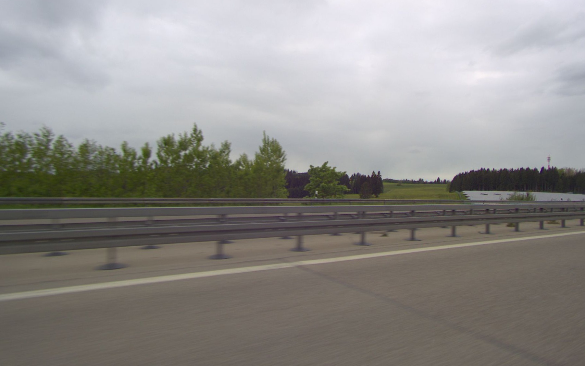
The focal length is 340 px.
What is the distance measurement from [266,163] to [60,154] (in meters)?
15.8

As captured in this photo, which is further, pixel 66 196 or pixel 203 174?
pixel 203 174

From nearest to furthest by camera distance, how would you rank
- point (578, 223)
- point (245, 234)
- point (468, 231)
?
point (245, 234)
point (468, 231)
point (578, 223)

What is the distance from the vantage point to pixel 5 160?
20.0 m

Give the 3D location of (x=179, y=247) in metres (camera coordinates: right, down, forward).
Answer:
(-2.78, 1.53, 8.28)

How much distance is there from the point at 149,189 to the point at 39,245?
19.8m

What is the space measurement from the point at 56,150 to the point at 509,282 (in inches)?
991

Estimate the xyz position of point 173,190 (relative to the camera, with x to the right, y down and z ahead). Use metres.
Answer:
(-9.85, 0.60, 27.77)

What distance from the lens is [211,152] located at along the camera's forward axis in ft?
90.7

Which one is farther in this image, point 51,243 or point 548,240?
point 548,240

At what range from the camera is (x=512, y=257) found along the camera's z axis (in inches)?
300

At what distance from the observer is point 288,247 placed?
784 centimetres

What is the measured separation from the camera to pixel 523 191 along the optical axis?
5340cm

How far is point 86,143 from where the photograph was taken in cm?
2236

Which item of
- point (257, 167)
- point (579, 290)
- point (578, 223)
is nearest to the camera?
point (579, 290)

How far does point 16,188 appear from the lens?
64.0ft

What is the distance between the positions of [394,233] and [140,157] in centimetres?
2087

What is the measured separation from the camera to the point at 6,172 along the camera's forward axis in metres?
24.2

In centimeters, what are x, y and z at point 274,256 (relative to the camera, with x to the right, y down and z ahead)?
(-38, 147, 708)

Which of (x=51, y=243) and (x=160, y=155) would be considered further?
(x=160, y=155)

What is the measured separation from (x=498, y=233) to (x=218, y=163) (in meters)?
20.8

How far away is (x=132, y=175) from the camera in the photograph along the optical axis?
2506 centimetres

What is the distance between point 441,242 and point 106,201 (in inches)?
689
